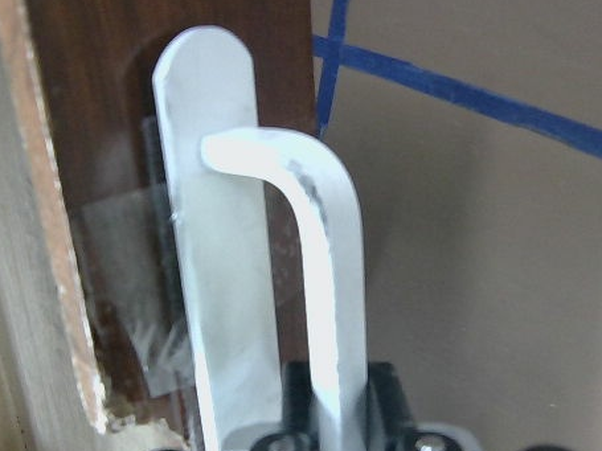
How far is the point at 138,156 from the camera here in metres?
0.129

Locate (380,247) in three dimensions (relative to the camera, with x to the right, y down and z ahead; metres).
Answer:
(0.039, 0.011, 0.308)

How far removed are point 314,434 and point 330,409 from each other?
12mm

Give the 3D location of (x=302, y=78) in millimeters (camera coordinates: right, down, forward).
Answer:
(0, -38, 160)

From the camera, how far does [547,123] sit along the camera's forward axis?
239 millimetres

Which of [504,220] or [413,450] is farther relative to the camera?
[504,220]

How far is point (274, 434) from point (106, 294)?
0.154 feet

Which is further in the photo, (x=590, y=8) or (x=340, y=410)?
(x=590, y=8)

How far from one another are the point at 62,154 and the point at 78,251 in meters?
0.020

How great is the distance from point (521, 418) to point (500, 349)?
1.36 inches

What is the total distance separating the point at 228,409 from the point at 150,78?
8.0cm

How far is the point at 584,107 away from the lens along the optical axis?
228 mm

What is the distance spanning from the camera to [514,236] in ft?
0.856

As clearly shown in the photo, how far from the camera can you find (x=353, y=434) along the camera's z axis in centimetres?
13.8

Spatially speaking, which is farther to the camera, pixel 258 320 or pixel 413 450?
pixel 258 320

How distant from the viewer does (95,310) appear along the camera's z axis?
129mm

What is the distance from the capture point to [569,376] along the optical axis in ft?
0.863

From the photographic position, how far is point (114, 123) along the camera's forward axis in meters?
0.124

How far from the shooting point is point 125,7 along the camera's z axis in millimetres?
122

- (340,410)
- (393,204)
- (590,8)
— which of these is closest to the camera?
(340,410)

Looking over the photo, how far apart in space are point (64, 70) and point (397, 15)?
0.599ft

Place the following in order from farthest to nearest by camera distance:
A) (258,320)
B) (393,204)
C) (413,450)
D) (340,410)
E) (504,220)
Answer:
(393,204), (504,220), (258,320), (340,410), (413,450)

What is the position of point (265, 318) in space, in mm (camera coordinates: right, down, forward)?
(-9, 23, 155)
